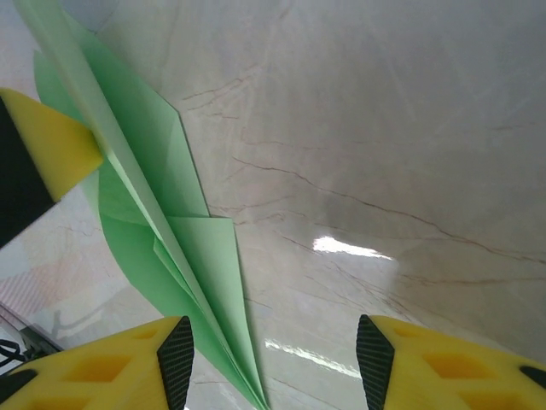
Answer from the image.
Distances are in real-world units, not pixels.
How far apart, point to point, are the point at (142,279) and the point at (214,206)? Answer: Straight line: 90 mm.
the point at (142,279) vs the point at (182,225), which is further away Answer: The point at (142,279) is more distant.
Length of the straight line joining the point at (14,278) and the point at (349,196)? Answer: Best guess: 477 mm.
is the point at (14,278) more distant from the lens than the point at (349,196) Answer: yes
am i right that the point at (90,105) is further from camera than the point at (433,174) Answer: yes
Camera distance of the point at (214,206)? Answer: Roughly 137 mm.
